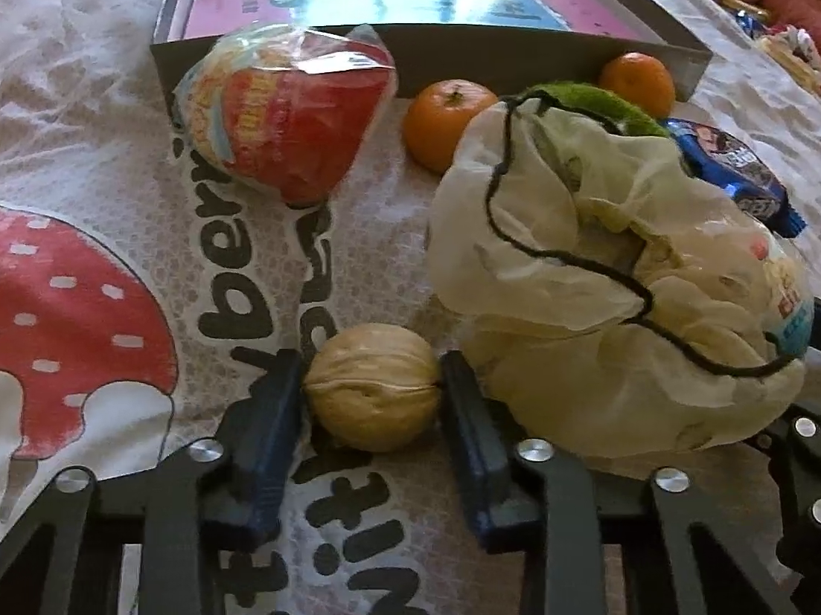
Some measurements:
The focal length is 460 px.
Is the width of the walnut at pixel (x=372, y=388) greater than 17 millimeters? Return a boolean.
true
If the red wrapped egg at pixel (x=294, y=121) were slid to the walnut at pixel (x=372, y=388), which way would it move in the image, down or up?
down
